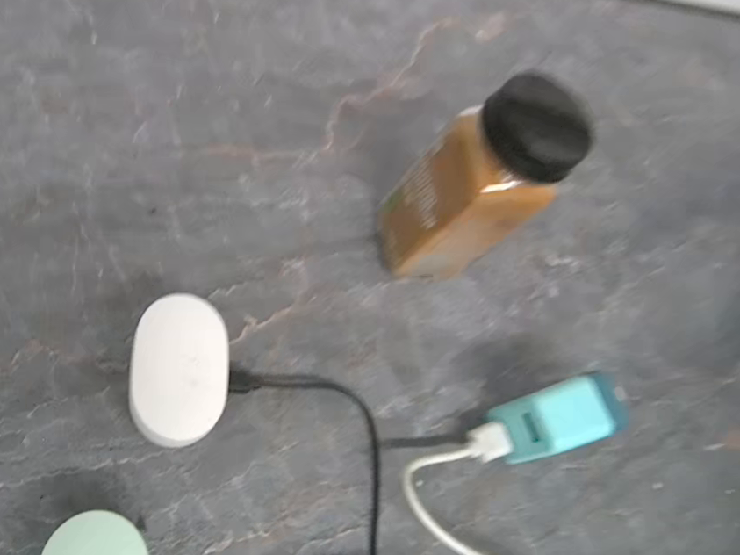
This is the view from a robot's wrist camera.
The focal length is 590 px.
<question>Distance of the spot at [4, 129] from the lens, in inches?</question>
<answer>10.3</answer>
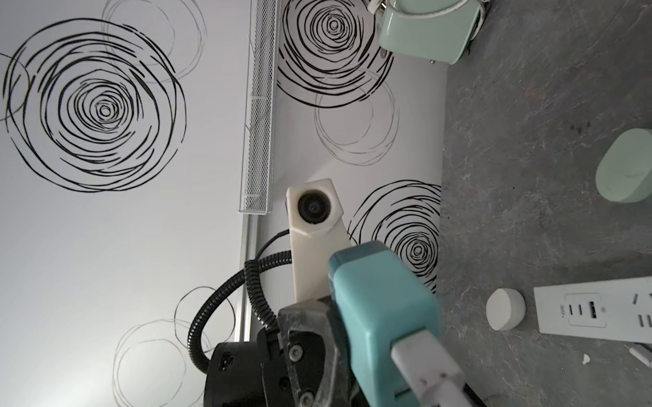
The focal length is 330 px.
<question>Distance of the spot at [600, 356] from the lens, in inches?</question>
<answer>10.2</answer>
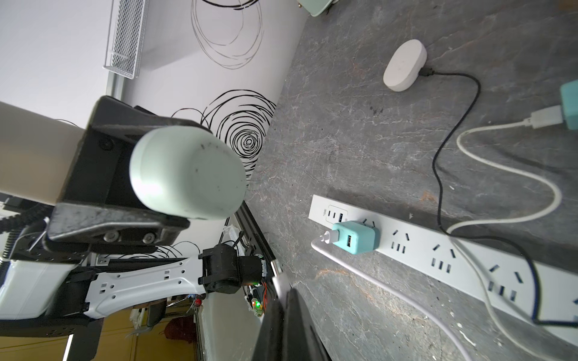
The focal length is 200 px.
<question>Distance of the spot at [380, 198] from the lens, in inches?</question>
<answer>11.9</answer>
